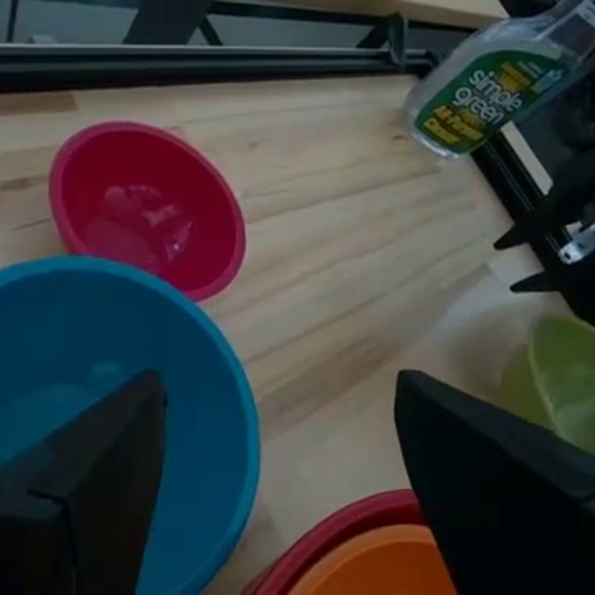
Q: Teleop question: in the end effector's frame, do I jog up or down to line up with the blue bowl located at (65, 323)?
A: down
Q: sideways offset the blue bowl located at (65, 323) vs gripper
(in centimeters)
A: left 9.5 centimeters
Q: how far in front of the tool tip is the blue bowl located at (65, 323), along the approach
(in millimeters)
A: roughly 142 millimeters
